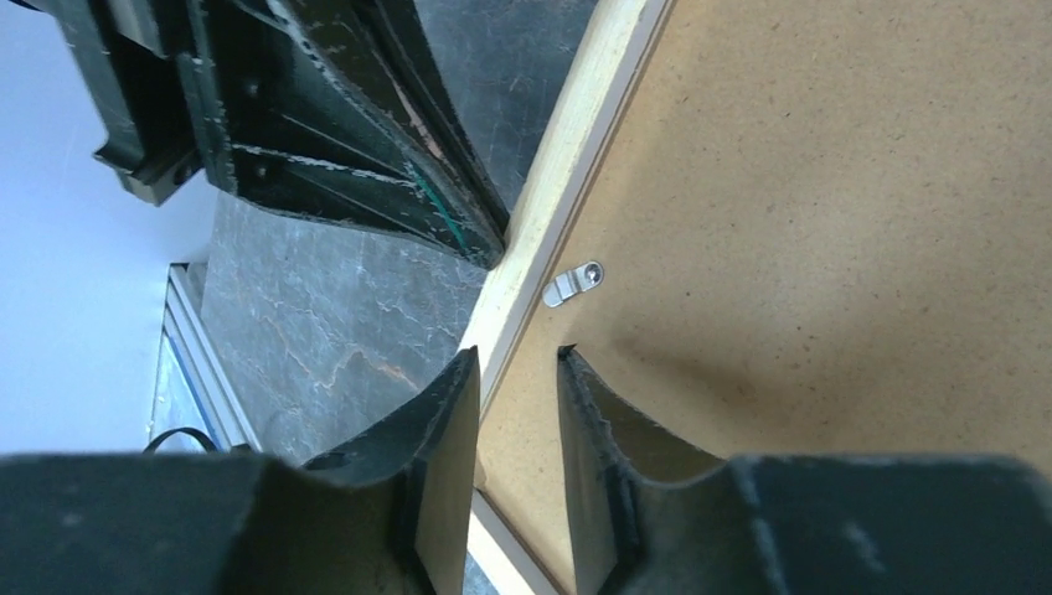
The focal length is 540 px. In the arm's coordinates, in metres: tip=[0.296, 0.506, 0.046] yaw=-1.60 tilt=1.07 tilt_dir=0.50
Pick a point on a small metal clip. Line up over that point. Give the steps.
Small metal clip: at (582, 278)
Spot straight below the gripper: (568, 351)
Gap right in the picture: about 0.006 m
Gap up in the picture: about 0.023 m
Picture right, in the arm's axes = (cos(yaw), sin(yaw)) = (cos(-1.60), sin(-1.60)) = (-0.029, -1.000)
Picture up, in the arm's axes = (-sin(yaw), cos(yaw)) = (1.000, -0.029)
Move = gap right * picture right + gap up * picture up = 0.006 * (-0.029, -1.000) + 0.023 * (1.000, -0.029) = (0.023, -0.007) m
Goal = tip + move = (0.296, 0.506) + (0.023, -0.007) = (0.319, 0.499) m
Distance to move = sqrt(0.023^2 + (-0.007)^2) = 0.024 m
Already lined up (within 0.02 m)? 0.024 >= 0.02, so no
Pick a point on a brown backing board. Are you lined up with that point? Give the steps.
Brown backing board: at (813, 226)
Spot straight below the gripper: (568, 351)
Gap right in the picture: about 0.069 m
Gap up in the picture: about 0.034 m
Picture right, in the arm's axes = (cos(yaw), sin(yaw)) = (cos(-1.60), sin(-1.60)) = (-0.029, -1.000)
Picture up, in the arm's axes = (-sin(yaw), cos(yaw)) = (1.000, -0.029)
Move = gap right * picture right + gap up * picture up = 0.069 * (-0.029, -1.000) + 0.034 * (1.000, -0.029) = (0.032, -0.070) m
Goal = tip + move = (0.296, 0.506) + (0.032, -0.070) = (0.328, 0.436) m
Distance to move = sqrt(0.032^2 + (-0.070)^2) = 0.077 m
Lined up (within 0.02 m)? 0.077 >= 0.02, so no
